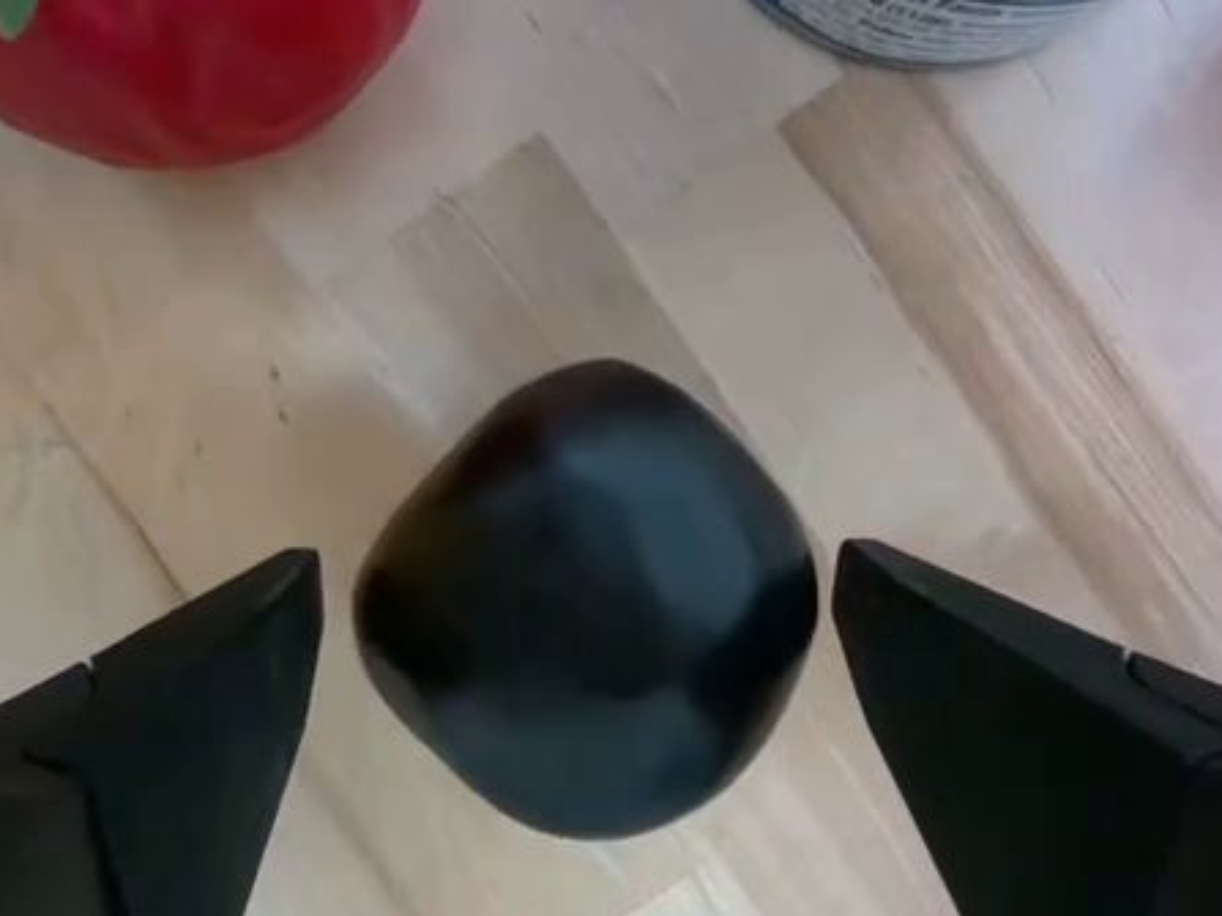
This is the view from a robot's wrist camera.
Operator: A person stands across from the camera looking straight at it. To that person, is the dark round fruit at 586,600 on the left or right side of the red strawberry at 151,36?
Robot: Left.
Operator: Imagine a barrier running down the right edge of the frame. Which would be nearer to it sideways, the dark round fruit at 586,600 or the red strawberry at 151,36?
Robot: The dark round fruit.
Operator: If fog creeps into the image from the bottom edge, which of the dark round fruit at 586,600 or the red strawberry at 151,36 is swallowed first?
Robot: The dark round fruit.
